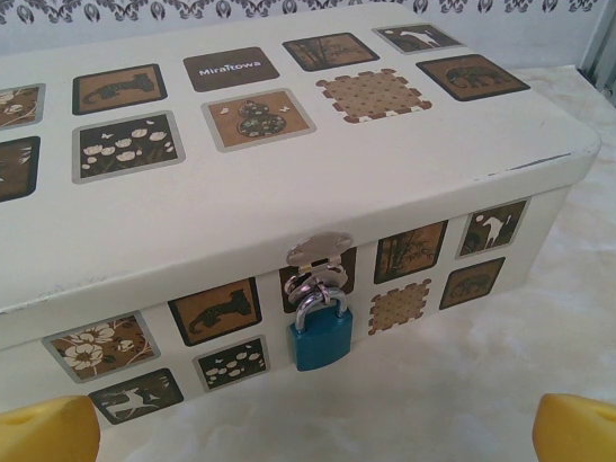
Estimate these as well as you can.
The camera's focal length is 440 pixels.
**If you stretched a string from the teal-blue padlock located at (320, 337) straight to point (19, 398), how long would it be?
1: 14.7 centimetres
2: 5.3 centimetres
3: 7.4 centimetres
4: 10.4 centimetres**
4

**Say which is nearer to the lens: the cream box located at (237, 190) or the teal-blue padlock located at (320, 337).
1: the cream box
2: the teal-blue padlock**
1

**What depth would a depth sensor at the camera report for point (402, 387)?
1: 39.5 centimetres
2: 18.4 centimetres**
2

